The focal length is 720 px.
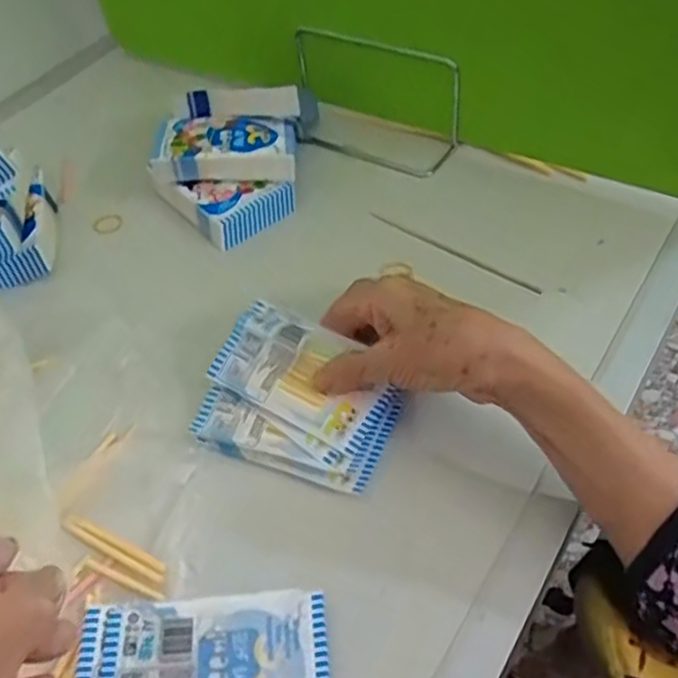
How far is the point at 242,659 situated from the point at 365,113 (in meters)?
0.45

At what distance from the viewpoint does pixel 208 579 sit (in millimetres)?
369

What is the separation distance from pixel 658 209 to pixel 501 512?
0.28 meters

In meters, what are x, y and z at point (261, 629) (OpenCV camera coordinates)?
(-0.037, 0.139, 0.344)

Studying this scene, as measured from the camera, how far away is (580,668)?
2.643ft

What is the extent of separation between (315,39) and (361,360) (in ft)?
1.08

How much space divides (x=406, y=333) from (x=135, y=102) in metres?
0.46

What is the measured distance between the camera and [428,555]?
368mm

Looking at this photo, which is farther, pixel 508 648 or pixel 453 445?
pixel 453 445

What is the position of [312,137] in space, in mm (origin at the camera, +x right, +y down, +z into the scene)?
(-22, -168, 600)

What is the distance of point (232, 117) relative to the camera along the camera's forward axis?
57.2 cm

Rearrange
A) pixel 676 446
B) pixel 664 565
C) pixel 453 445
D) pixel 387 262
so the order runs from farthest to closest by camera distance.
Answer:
1. pixel 676 446
2. pixel 387 262
3. pixel 453 445
4. pixel 664 565

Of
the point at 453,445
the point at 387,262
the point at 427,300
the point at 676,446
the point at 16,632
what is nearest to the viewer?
the point at 16,632

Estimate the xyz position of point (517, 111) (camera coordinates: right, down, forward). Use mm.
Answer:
(152, -193, 611)

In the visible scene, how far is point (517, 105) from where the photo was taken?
1.972 ft

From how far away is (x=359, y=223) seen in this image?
54.5cm

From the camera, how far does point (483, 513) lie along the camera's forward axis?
1.252 feet

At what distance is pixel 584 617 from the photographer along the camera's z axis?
69.9 centimetres

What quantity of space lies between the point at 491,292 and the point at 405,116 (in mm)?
183

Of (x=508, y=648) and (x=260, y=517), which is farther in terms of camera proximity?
(x=260, y=517)

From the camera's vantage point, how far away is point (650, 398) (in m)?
1.02

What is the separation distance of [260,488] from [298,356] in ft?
0.26

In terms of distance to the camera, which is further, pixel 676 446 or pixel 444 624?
pixel 676 446
